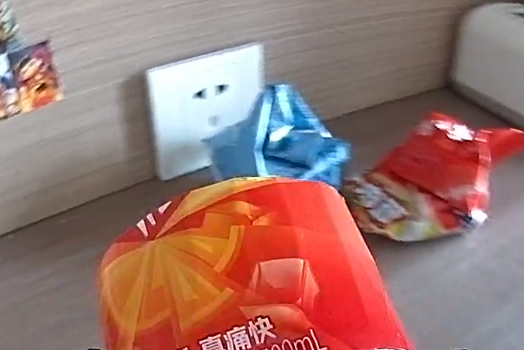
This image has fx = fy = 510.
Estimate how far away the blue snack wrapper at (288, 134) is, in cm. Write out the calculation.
True size ≈ 6.8 cm
Opposite edges: (222, 129), (339, 138)
Size in the image = √((339 − 222)² + (138 − 129)²) = 117 px
Distance from the camera = focal length × true size / size in the image = 510 × 6.8 / 117 = 29.6 cm
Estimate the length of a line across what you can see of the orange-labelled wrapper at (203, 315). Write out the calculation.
True size ≈ 6.4 cm
Opposite edges: (107, 347), (372, 260)
Size in the image = √((372 − 107)² + (347 − 260)²) = 279 px
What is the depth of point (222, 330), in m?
0.10
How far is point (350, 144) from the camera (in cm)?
39.7
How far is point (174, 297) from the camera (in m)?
0.11
